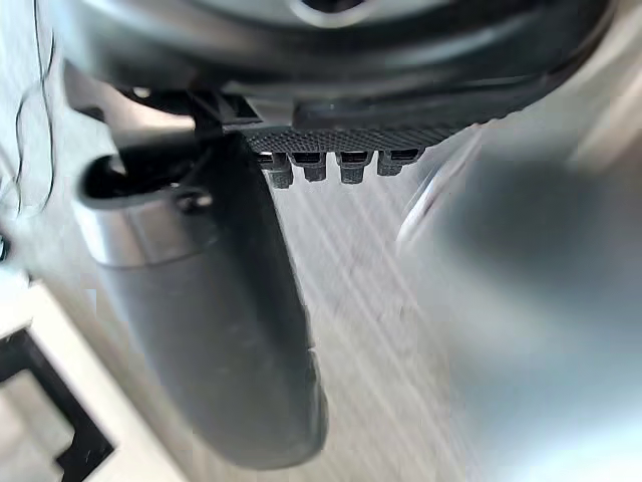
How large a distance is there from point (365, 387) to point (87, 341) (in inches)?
40.74

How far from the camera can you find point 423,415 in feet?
2.399

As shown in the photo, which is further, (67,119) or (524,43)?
(67,119)

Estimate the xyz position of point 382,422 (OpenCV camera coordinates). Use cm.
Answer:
(14.1, 45.8, 78.0)

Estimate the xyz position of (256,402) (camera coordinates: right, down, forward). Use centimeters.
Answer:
(-1.5, 3.2, 6.1)

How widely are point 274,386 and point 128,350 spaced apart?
1.226 m

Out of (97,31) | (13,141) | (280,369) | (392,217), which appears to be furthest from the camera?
(13,141)

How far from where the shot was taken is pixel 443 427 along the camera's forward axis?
724 mm

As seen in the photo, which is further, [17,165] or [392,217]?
[17,165]

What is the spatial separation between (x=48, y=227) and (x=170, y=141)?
49.11 inches

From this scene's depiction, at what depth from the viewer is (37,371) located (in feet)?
3.304

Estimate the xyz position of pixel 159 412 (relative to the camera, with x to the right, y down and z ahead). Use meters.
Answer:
(-0.617, 0.613, 1.101)

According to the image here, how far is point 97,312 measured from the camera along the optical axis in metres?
1.016

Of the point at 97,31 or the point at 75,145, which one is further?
the point at 75,145

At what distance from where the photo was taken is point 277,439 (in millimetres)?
68

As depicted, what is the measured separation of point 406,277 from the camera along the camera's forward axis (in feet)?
2.052

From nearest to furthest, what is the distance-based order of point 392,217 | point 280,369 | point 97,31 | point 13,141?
point 97,31 → point 280,369 → point 392,217 → point 13,141

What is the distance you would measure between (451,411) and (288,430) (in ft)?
2.553

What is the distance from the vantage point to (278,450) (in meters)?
0.070

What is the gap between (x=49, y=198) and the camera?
0.902 metres

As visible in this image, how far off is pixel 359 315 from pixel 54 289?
1.100m

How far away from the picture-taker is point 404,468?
0.811 metres

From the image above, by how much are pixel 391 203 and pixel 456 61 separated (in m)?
0.552
